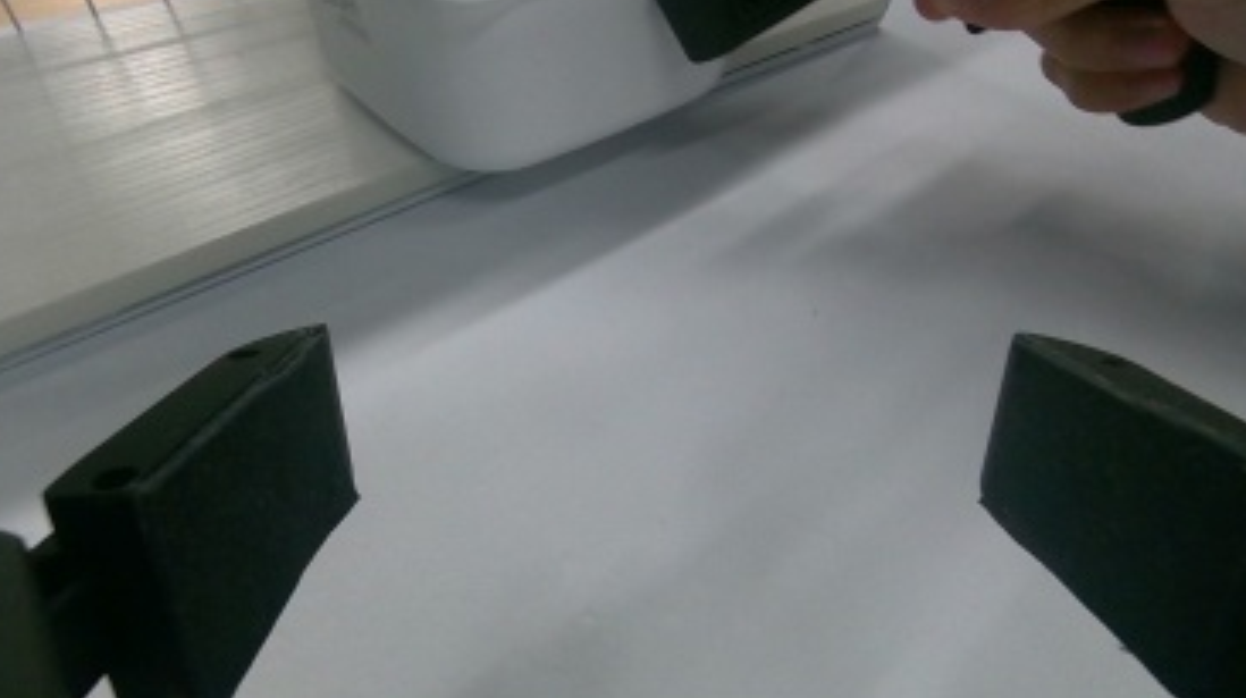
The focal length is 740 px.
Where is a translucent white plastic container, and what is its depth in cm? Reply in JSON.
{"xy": [508, 66], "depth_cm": 19.2}
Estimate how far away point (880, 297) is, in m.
0.219
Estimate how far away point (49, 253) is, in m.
0.188
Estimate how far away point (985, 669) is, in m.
0.146
